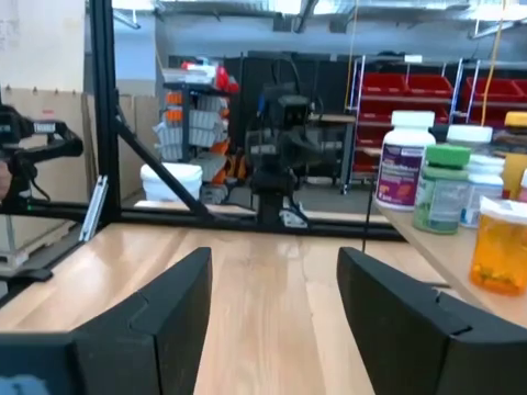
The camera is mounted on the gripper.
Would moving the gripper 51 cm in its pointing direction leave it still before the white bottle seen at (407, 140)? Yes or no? no
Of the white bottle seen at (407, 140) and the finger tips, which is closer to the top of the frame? The white bottle seen at (407, 140) is closer to the top edge than the finger tips.
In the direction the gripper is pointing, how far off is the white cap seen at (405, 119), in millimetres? Something like 371 mm.
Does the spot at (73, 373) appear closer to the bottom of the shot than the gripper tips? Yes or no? Yes.
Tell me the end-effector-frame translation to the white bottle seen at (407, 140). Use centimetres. In the end effector's own frame, reaching the white bottle seen at (407, 140) takes a move of 20.3 cm to the right, 3.3 cm down and 35.3 cm forward.
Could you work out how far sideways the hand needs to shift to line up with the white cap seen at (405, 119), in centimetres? It's 20.4 cm to the right.
